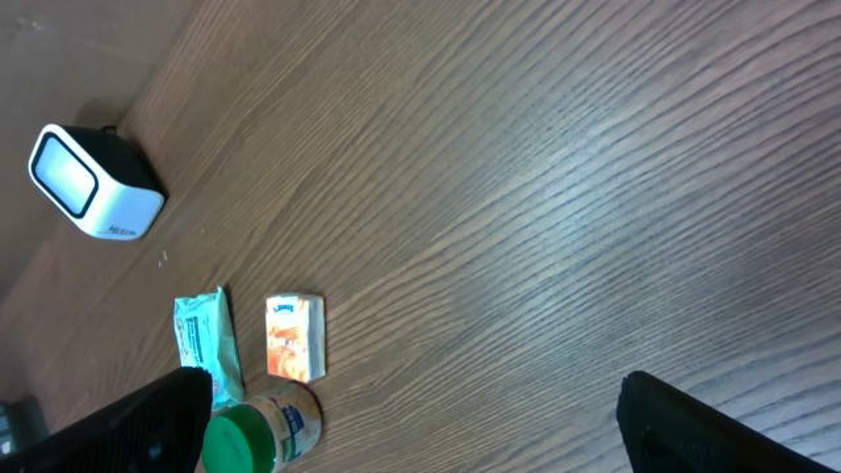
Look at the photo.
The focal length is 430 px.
(1) Measure the orange packet for me, longest side.
[A] 0.041 meters
[B] 0.078 meters
[C] 0.011 meters
[D] 0.021 meters
Solution: [B] 0.078 meters
(2) Set the gripper width for the orange packet: how wide is it?
[A] 0.018 meters
[B] 0.032 meters
[C] 0.010 meters
[D] 0.055 meters
Solution: [D] 0.055 meters
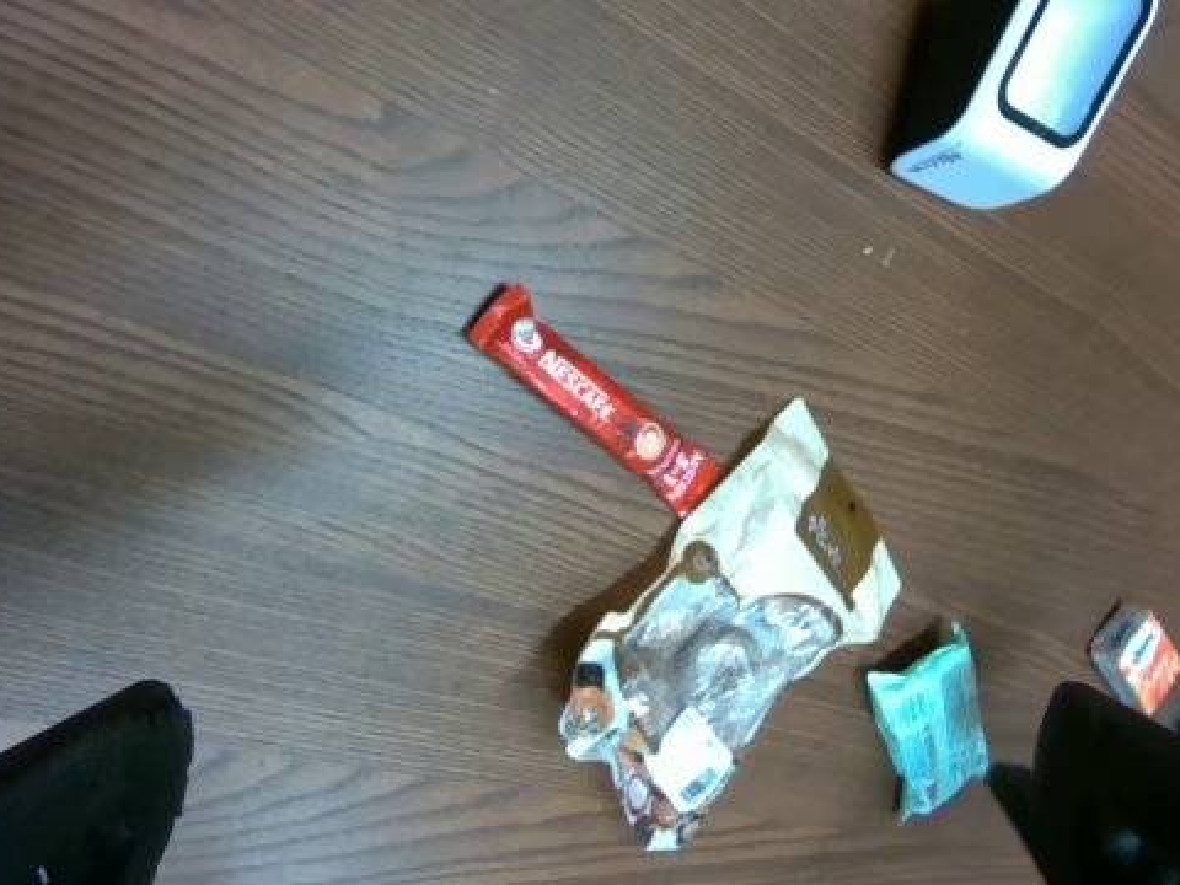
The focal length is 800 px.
(3) Set the gripper width for the white label at (692, 763): how wide is it?
[A] 0.008 meters
[B] 0.018 meters
[C] 0.039 meters
Solution: [C] 0.039 meters
